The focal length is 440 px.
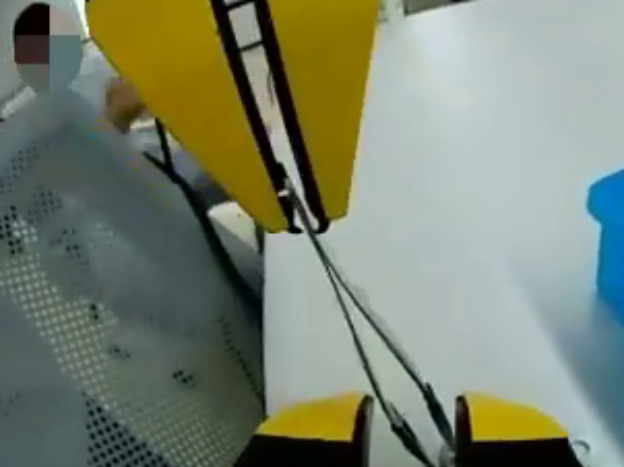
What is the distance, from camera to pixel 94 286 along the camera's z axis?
16.8 cm

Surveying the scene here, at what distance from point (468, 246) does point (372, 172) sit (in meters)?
0.102

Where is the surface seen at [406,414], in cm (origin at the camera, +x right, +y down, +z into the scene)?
(3.3, 7.1, 15.6)

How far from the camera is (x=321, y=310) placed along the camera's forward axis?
213 millimetres

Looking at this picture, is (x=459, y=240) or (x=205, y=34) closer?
(x=205, y=34)

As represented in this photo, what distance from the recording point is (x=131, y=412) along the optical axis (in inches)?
5.71

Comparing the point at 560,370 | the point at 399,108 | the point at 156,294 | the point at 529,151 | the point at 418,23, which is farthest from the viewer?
the point at 418,23

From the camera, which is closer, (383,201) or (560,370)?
(560,370)

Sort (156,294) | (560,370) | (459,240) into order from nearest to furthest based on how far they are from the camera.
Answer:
(560,370), (156,294), (459,240)

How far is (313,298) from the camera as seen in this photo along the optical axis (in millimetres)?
221

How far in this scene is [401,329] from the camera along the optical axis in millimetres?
188

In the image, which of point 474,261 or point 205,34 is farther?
point 474,261

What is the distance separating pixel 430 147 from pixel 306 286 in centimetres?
13.8

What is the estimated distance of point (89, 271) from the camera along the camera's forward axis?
6.70 inches

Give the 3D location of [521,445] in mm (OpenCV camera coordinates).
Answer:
(39, 44, 73)

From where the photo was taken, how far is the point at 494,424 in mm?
82

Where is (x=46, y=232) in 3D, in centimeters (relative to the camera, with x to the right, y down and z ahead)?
(-11.5, 0.3, 16.2)

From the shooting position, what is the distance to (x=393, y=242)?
0.761 feet

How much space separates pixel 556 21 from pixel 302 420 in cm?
54.0

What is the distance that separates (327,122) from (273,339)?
6.35 inches

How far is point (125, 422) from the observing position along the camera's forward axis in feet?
0.460

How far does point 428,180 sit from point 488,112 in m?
0.094

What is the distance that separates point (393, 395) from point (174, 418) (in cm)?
8.8
